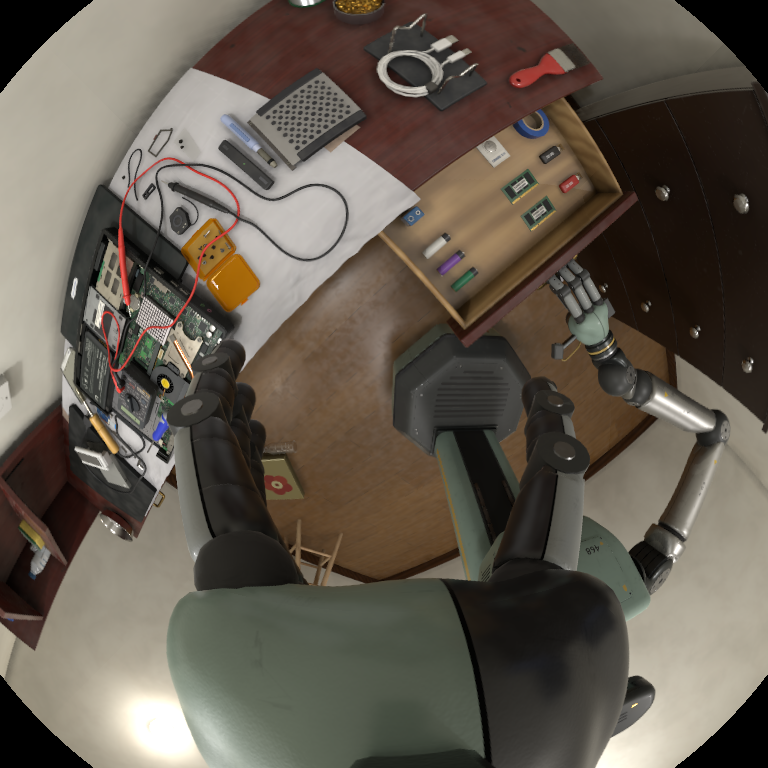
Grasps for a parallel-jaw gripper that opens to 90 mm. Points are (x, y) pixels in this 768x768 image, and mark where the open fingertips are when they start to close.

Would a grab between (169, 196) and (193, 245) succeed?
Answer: Yes

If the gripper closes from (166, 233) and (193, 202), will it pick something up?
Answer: No

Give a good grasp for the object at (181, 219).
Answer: [[172, 197], [190, 244]]

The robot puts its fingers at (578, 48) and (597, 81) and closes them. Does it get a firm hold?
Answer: No

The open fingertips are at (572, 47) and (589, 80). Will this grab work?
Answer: No

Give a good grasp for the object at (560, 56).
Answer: [[533, 51], [562, 83]]

